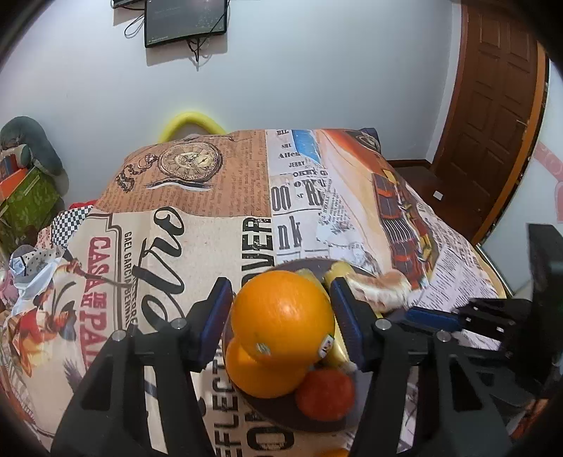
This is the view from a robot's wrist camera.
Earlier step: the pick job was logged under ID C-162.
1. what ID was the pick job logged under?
ID C-162
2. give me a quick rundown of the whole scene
A table covered with a patterned cloth holds a dark plate of fruit, with black gripper fingers reaching in at the bottom and more black robot hardware on the right. Behind it is a plain pale wall with a dark screen-like panel near the top and a brown door on the right. Some colourful clutter sits at the left edge.
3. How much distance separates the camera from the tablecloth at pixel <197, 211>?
The camera is 12.4 in from the tablecloth at pixel <197, 211>.
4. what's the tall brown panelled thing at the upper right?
It's a door.
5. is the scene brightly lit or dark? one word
Bright
